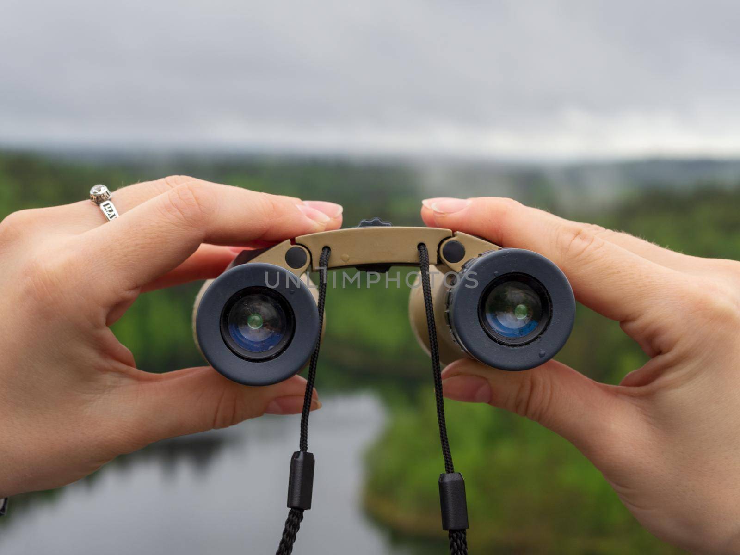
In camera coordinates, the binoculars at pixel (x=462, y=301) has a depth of 9.0 inches.
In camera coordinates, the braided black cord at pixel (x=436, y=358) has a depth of 9.4 inches.
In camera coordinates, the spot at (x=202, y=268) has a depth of 12.8 inches.
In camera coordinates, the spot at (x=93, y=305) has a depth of 9.3 inches.
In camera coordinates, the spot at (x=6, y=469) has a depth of 10.0 inches.
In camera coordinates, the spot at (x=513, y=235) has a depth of 10.2 inches.
